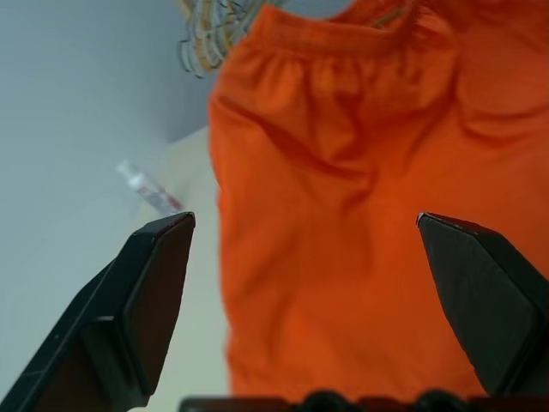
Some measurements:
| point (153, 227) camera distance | 9 centimetres |
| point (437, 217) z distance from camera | 10 centimetres |
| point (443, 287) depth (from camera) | 9 centimetres |
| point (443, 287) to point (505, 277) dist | 3 centimetres |
